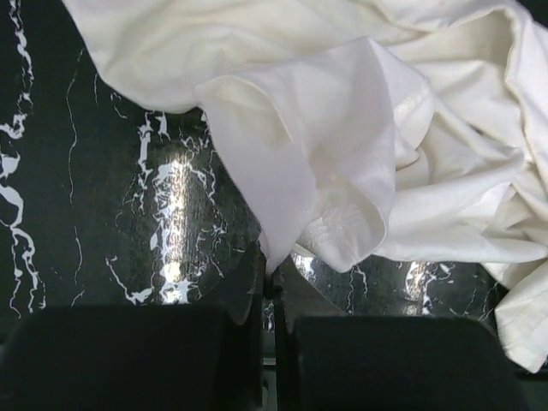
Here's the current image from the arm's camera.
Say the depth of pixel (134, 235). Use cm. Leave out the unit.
30.4

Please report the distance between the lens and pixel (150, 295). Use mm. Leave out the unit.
314

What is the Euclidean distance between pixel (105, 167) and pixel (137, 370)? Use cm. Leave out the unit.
29.6

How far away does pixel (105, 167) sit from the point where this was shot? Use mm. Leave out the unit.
292

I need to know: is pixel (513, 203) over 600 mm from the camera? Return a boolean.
False

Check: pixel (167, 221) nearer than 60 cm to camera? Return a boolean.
True

